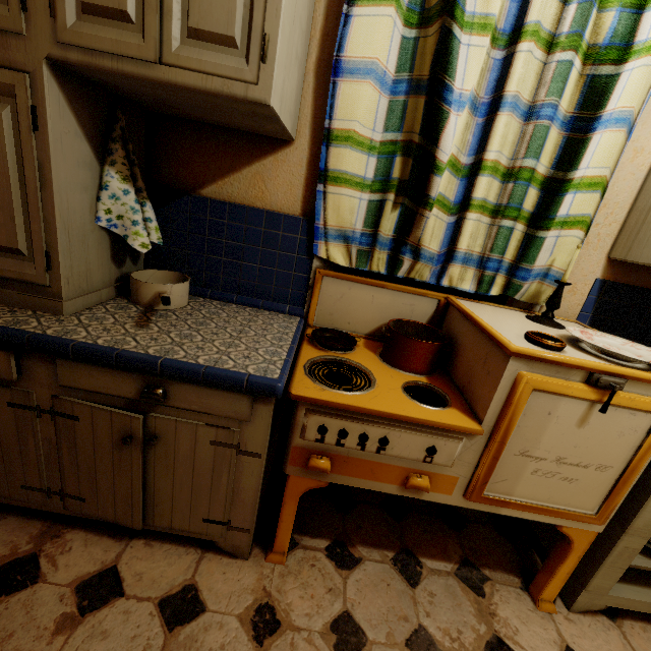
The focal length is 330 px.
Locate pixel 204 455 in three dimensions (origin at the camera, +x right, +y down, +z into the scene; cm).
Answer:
(-40, 43, 109)

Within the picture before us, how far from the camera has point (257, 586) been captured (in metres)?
1.19

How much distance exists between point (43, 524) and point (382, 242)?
176 centimetres

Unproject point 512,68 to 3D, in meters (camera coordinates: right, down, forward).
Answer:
(0.67, -0.92, 1.17)

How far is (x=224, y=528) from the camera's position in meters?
1.20

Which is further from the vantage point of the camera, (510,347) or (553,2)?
(553,2)

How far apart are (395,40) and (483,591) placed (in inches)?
85.2

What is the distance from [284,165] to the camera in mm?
1383

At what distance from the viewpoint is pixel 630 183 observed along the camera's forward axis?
4.43 feet

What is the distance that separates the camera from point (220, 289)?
1548 millimetres

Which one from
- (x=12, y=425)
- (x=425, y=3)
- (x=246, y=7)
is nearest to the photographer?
(x=246, y=7)

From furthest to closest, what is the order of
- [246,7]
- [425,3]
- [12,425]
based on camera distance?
[425,3] → [12,425] → [246,7]

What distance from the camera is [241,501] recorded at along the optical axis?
1.16 meters

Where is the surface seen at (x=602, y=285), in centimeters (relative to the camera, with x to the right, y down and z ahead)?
(127, -18, 149)

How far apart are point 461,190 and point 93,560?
198cm

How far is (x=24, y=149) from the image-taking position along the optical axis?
3.06 feet

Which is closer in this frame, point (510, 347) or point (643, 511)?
point (510, 347)

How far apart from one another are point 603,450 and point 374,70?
1512mm

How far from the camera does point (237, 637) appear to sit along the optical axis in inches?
41.0

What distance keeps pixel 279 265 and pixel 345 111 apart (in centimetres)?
66

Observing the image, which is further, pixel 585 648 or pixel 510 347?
pixel 585 648

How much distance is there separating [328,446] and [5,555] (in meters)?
1.18

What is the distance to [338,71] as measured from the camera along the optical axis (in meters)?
1.20
